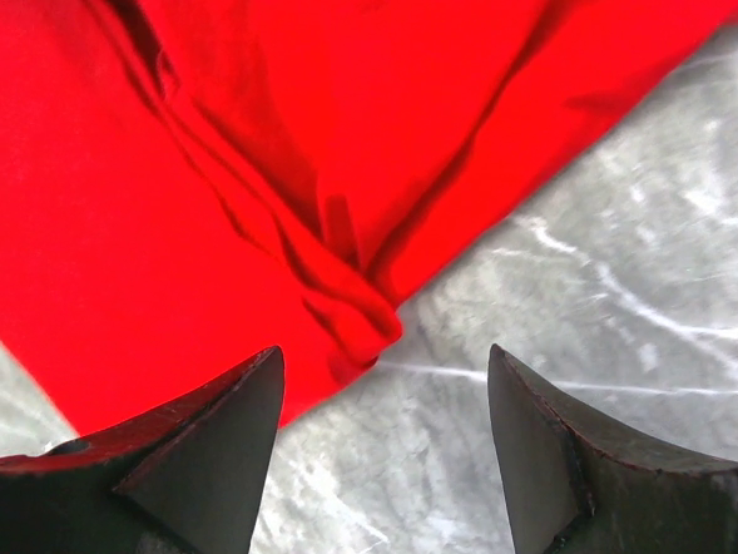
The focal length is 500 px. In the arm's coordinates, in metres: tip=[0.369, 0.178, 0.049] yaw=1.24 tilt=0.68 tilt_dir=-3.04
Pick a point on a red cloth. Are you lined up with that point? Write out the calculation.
Red cloth: pixel (231, 182)
Where the gripper would land if lowered vertically: (401, 341)
Offset right in the image ~ -0.061 m
Offset up in the image ~ 0.051 m
Image right, in the arm's axes = (cos(yaw), sin(yaw)) = (cos(1.24), sin(1.24)) = (0.325, 0.946)
Image up, in the arm's axes = (-sin(yaw), cos(yaw)) = (-0.946, 0.325)
Move = offset right * image right + offset up * image up = -0.061 * (0.325, 0.946) + 0.051 * (-0.946, 0.325) = (-0.068, -0.041) m
New position = tip + move = (0.369, 0.178) + (-0.068, -0.041) = (0.301, 0.137) m
Length of the move = sqrt((-0.068)**2 + (-0.041)**2) = 0.079 m
Lined up (within 0.02 m)? 0.079 >= 0.02, so no
